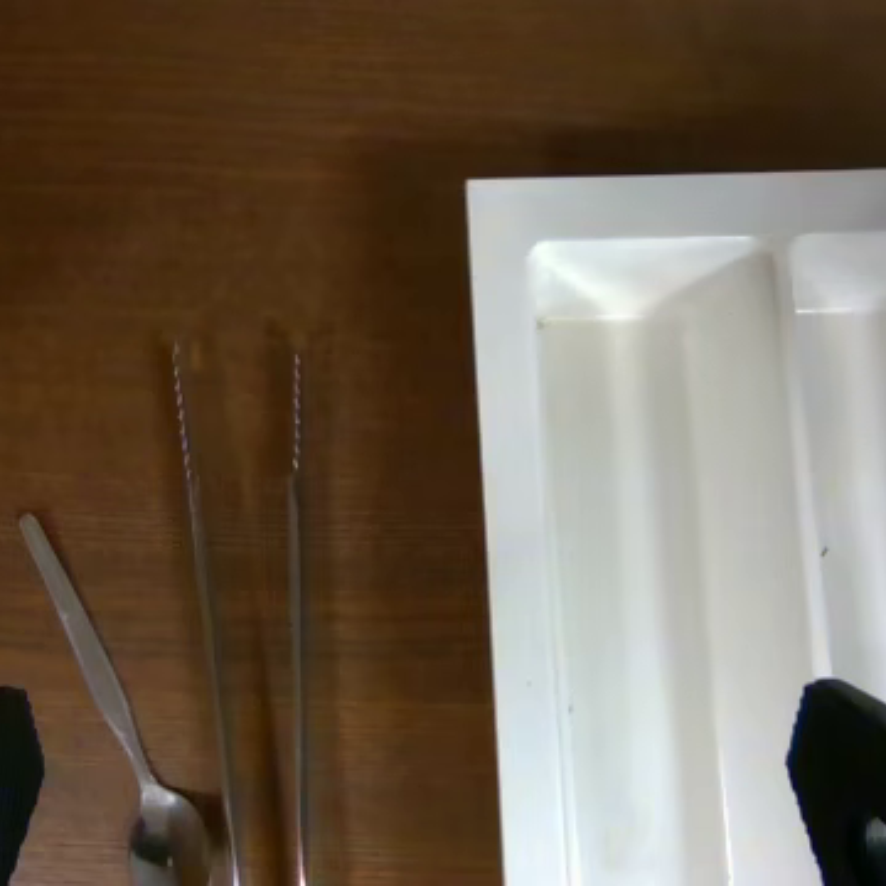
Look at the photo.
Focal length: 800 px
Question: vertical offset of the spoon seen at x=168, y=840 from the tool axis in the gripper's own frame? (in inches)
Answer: The up/down move of the end effector in its own frame that lines it up with the spoon seen at x=168, y=840 is 6.1 inches down.

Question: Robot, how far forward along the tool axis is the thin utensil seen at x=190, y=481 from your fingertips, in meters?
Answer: Ignoring sideways offset, the thin utensil seen at x=190, y=481 is ahead of the fingertips along the approach axis by 0.168 meters.

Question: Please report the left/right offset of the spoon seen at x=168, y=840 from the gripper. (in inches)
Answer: Compared with the fingertips, the spoon seen at x=168, y=840 sits off to the side by 3.2 inches left.

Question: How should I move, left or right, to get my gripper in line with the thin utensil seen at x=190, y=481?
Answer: To center on the thin utensil seen at x=190, y=481, the arm must translate left.

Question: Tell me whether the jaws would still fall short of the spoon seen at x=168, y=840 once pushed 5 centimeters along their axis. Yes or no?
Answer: Yes.

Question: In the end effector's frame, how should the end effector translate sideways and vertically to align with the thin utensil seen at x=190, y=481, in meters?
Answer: To line the gripper up with the thin utensil seen at x=190, y=481 in its own frame, it should move 0.078 meters left and 0.058 meters down.

